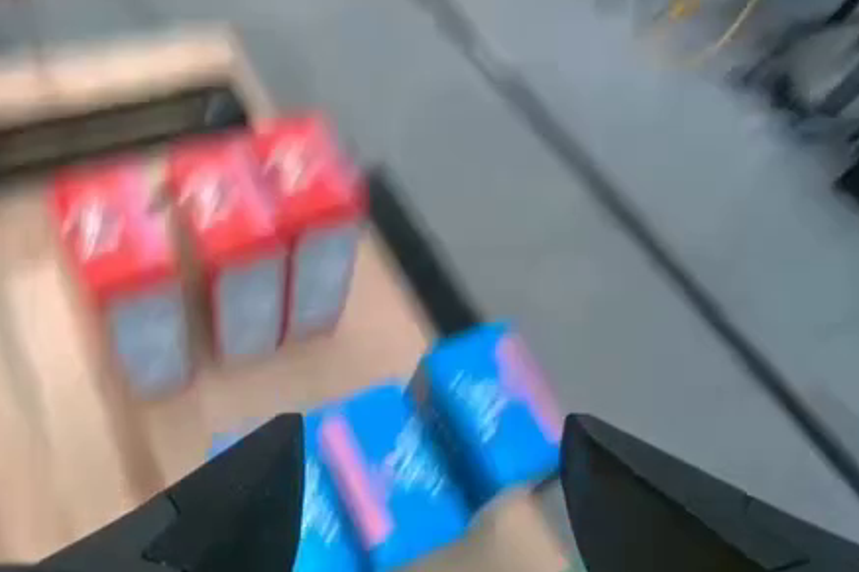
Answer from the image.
The blue box at (484, 400) is positioned to the gripper's right.
Reaching the red box at (223, 203) means the fingers travel 3 inches to the left, 0 inches up and 9 inches forward.
The camera sees the blue box at (484, 400) at a depth of 11 inches.
